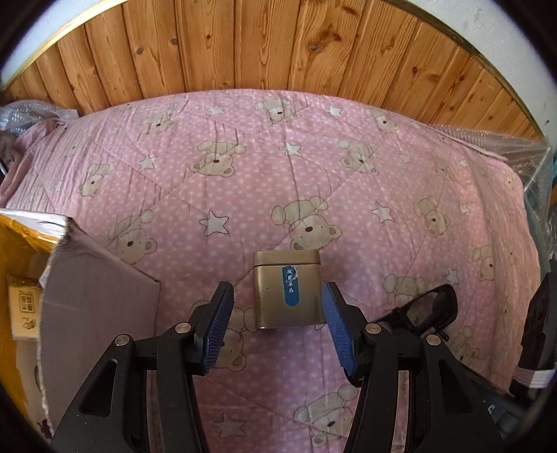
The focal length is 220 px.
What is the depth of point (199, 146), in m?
0.24
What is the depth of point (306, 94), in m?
0.30
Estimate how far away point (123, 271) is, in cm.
10.6
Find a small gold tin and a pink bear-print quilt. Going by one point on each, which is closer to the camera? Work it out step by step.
Small gold tin: at (287, 288), depth ≈ 13.3 cm
Pink bear-print quilt: at (244, 181), depth ≈ 22.1 cm
Depths: 13.3 < 22.1
Closer: small gold tin
